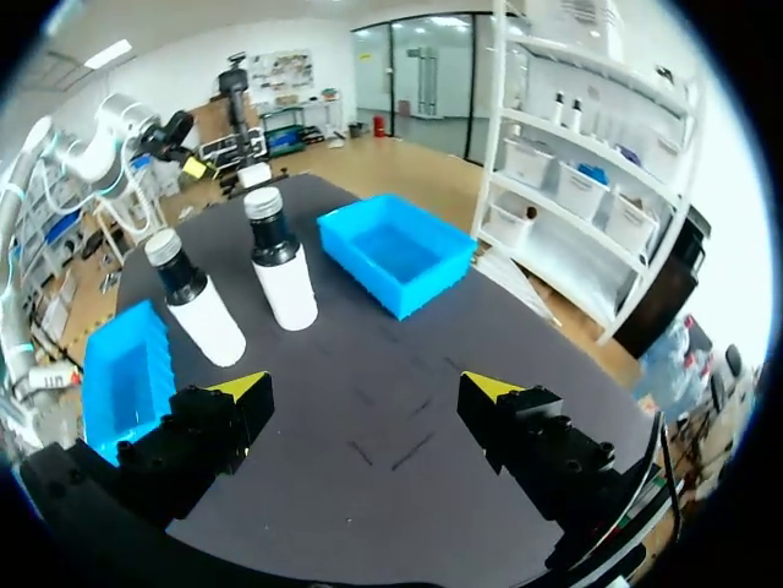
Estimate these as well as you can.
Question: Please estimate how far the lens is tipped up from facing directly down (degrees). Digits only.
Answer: 43

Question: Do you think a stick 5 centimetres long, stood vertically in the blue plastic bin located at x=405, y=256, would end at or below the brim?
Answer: yes

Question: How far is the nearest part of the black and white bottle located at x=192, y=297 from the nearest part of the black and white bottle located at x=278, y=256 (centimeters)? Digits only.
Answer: 5

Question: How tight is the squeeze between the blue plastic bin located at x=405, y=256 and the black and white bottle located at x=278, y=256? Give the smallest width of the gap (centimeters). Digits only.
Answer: 8

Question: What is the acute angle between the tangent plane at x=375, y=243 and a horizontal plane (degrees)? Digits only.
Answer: 2

